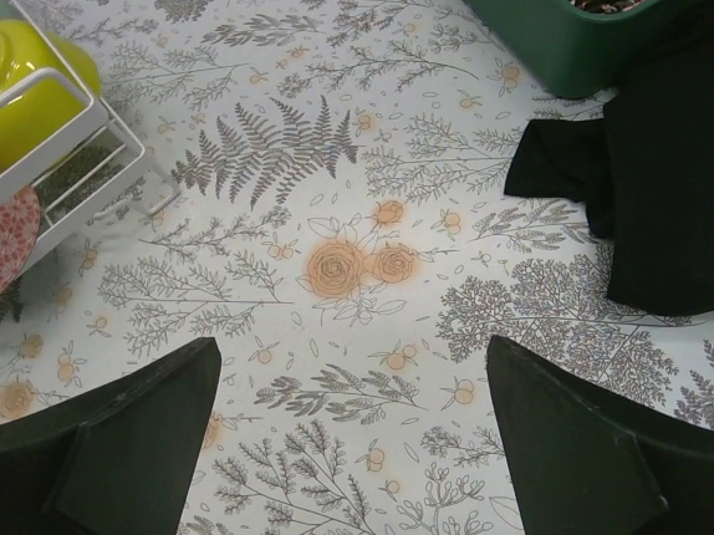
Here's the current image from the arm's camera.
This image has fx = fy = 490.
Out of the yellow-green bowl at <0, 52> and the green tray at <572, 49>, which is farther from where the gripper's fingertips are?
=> yellow-green bowl
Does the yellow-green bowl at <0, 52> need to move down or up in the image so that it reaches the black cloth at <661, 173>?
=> down
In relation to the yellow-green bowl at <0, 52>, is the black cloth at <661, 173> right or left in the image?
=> right
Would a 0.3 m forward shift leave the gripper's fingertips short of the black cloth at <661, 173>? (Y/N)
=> N
